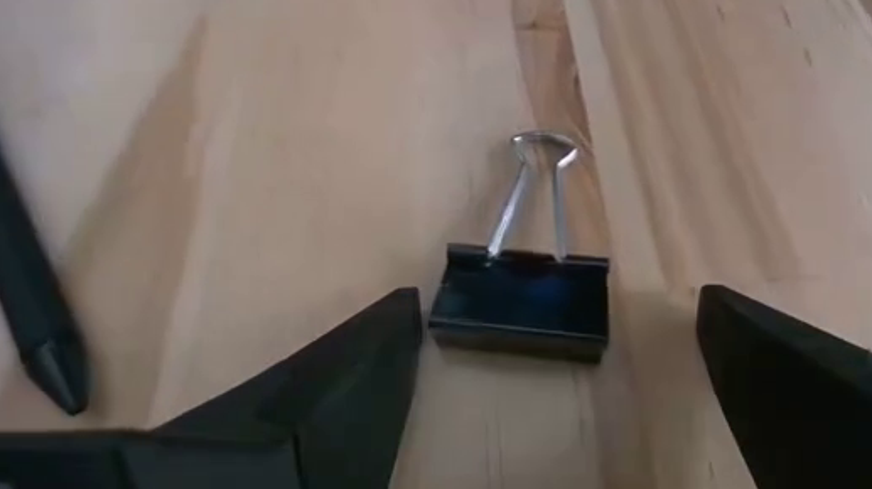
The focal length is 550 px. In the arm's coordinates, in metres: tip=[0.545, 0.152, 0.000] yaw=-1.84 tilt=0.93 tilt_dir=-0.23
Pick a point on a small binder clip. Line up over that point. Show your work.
Small binder clip: pixel (522, 297)
Where the gripper would land: (570, 305)
Error right in the picture ≈ -0.010 m
Error up in the picture ≈ -0.003 m
Picture right, in the arm's axes = (cos(yaw), sin(yaw)) = (cos(-1.84), sin(-1.84)) = (-0.266, -0.964)
Picture up, in the arm's axes = (-sin(yaw), cos(yaw)) = (0.964, -0.266)
Move = error right · picture right + error up · picture up = -0.010 · (-0.266, -0.964) + (-0.003) · (0.964, -0.266) = (0.000, 0.010) m
Goal = tip + move = (0.545, 0.152) + (0.000, 0.010) = (0.545, 0.162) m
Distance to move = √(0.000² + 0.010²) = 0.010 m
Lined up already (within 0.02 m)? 0.010 < 0.02, so yes
